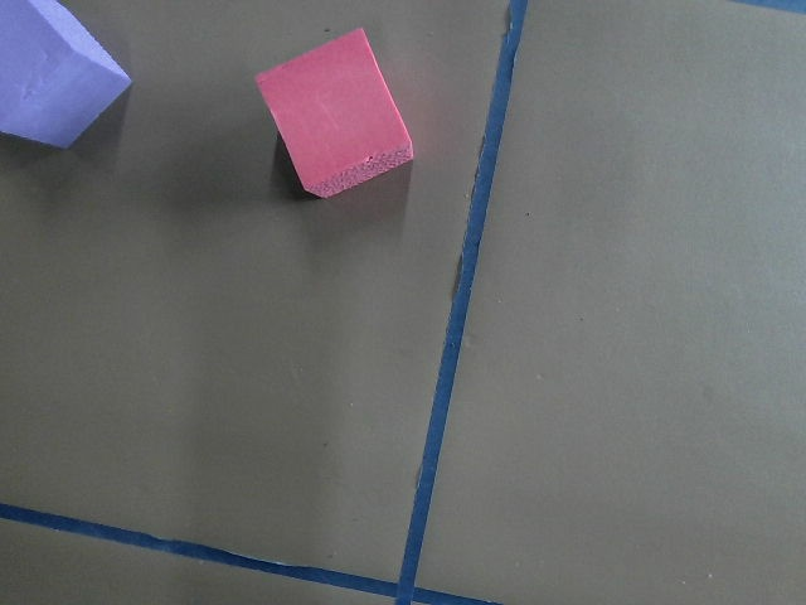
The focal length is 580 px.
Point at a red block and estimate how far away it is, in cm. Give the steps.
Location: (329, 100)
Edge pixels: (283, 140), (388, 93)
Size in pixels = sqrt((388 - 283)^2 + (140 - 93)^2) = 115 px
Physical size ≈ 5.7 cm
Depth = focal length * physical size / size in pixels = 580 * 5.7 / 115 = 28.7 cm
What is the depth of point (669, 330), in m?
0.352
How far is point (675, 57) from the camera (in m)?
0.338
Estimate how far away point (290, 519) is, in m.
0.372
